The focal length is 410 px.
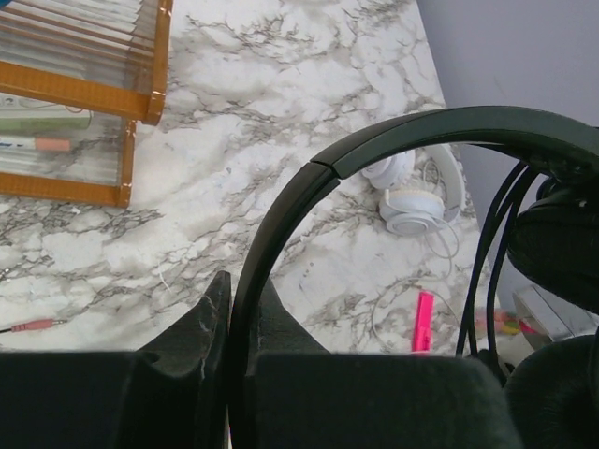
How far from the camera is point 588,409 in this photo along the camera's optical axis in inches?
6.06

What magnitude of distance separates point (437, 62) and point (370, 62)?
0.201 m

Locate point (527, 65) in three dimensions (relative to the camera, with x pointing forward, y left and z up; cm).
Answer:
(68.4, -36.5, 25.7)

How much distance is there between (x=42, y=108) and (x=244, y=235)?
257 mm

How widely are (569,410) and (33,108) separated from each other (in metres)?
0.431

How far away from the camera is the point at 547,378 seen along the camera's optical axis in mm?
160

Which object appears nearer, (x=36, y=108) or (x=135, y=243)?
(x=36, y=108)

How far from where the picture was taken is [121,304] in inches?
16.34

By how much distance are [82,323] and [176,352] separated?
384 mm

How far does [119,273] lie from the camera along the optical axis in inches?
16.49

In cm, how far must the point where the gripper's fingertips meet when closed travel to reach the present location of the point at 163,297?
32.6

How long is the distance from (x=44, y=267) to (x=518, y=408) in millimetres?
405

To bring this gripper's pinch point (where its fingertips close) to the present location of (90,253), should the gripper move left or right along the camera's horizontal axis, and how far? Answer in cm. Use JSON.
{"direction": "left", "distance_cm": 20.0}

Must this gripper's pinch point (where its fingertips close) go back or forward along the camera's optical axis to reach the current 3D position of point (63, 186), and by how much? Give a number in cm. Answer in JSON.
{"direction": "forward", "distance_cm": 23.4}

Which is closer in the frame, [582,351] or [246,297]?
[246,297]

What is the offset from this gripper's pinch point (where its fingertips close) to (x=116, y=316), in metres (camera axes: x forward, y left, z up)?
(0.263, 0.173, -0.077)

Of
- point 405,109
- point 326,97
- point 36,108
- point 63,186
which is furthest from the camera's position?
point 405,109

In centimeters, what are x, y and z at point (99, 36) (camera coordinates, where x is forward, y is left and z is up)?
(43.7, 22.5, 21.1)

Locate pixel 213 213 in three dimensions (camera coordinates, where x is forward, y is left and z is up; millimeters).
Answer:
(488, 105, 13)

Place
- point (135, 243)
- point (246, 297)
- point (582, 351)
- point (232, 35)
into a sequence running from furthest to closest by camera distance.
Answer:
point (232, 35) → point (135, 243) → point (582, 351) → point (246, 297)

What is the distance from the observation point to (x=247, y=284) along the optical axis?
100 millimetres

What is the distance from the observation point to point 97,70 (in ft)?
1.418

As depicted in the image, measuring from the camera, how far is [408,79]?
28.30 inches

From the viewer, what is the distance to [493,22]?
0.712 meters

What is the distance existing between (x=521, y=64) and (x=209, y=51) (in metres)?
0.508

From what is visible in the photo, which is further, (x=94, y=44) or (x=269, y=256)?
(x=94, y=44)

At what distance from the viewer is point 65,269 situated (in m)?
0.391
